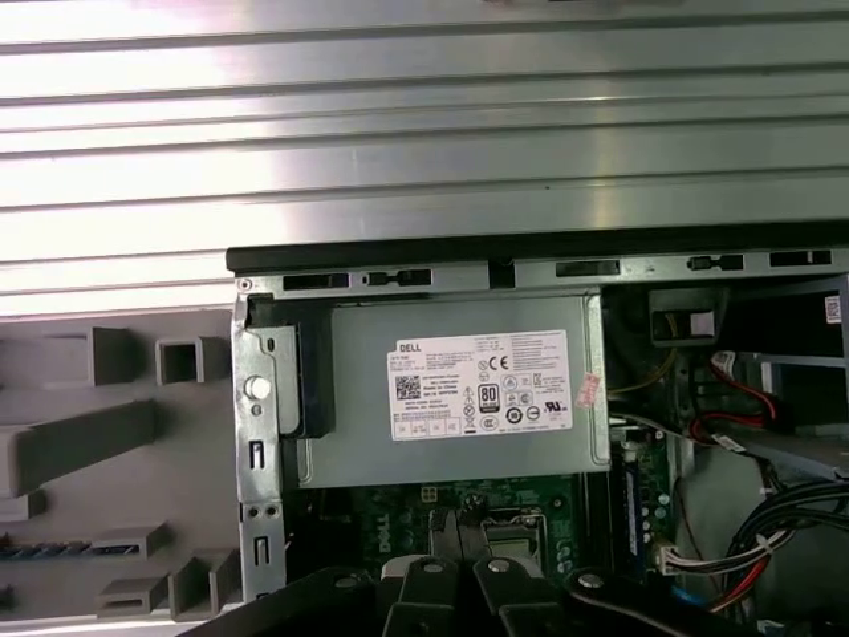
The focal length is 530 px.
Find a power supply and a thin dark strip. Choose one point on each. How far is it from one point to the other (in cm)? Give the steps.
Power supply: pixel (458, 400), depth: about 22.3 cm
Thin dark strip: pixel (60, 547), depth: about 35.4 cm
Gap in the image plane: about 28.9 cm
Depth gap = 35.4 - 22.3 = 13.1 cm
Distance = sqrt(gap in the image plane^2 + depth gap^2) = sqrt(28.9^2 + 13.1^2) = 31.7 cm
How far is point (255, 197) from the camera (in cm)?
38.0
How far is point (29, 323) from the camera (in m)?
0.37
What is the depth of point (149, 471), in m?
0.37
